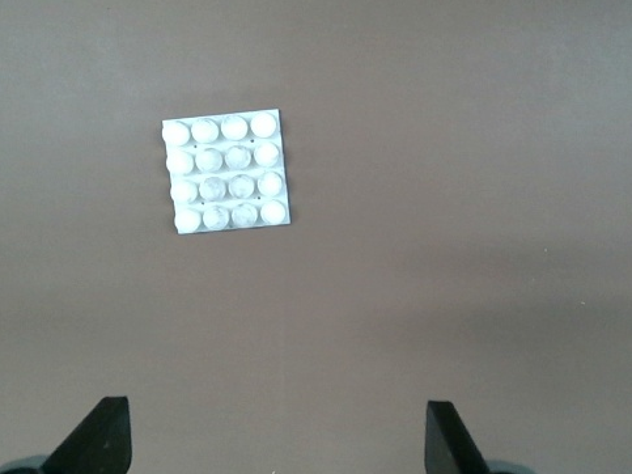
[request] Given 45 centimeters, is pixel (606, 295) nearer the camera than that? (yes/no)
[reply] No.
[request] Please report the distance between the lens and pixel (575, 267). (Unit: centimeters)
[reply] Around 57.7 centimeters.
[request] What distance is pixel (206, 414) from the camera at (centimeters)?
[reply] Around 61.6 centimeters.
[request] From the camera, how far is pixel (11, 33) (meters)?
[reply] Around 0.540 meters.
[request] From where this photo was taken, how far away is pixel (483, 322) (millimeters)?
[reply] Around 590 millimeters.
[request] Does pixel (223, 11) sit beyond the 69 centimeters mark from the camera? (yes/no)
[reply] No.
